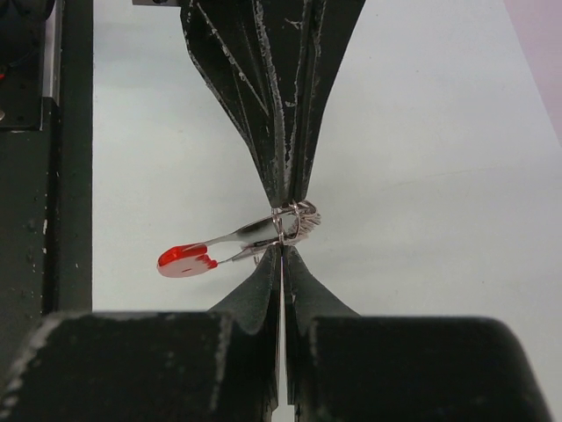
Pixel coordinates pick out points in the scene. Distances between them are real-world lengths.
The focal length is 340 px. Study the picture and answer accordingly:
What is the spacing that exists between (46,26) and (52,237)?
0.849 feet

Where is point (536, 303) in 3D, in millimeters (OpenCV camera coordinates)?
(341, 123, 461)

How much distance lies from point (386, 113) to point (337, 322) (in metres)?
0.507

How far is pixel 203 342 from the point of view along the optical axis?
3.3 cm

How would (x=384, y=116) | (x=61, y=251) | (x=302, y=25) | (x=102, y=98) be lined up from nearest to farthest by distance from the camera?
(x=302, y=25), (x=61, y=251), (x=102, y=98), (x=384, y=116)

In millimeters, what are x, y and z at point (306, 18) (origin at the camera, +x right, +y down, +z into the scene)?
(6, -59, 102)

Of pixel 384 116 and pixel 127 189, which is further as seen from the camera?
pixel 384 116

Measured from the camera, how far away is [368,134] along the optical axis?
47.6 cm

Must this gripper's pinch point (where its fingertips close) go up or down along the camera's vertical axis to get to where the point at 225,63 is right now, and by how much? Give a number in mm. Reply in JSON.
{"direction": "up", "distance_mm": 78}

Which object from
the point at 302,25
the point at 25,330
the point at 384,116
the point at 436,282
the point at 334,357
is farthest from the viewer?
the point at 384,116

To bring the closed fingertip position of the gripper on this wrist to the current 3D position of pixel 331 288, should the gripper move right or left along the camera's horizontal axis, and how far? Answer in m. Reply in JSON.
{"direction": "right", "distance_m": 0.055}

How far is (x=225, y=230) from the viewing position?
1.273ft

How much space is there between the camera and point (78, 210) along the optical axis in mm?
364

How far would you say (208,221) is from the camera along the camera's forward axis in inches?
15.21

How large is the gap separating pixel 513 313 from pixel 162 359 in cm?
53.3

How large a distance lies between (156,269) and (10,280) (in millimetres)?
131

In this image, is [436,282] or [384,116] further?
[384,116]

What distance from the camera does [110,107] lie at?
0.398 m

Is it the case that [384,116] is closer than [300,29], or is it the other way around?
[300,29]

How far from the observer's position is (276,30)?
101 mm

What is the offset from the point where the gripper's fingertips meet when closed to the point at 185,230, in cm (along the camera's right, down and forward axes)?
(-10.8, 0.2, 22.8)

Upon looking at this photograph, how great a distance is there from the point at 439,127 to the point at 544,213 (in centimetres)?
20.4

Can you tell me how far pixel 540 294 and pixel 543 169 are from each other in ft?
0.661

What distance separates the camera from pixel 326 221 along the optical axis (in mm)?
421

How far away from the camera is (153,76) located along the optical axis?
423 mm

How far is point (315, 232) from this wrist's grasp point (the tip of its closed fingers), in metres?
0.265

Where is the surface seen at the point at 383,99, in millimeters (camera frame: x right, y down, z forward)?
(144, -166, 501)
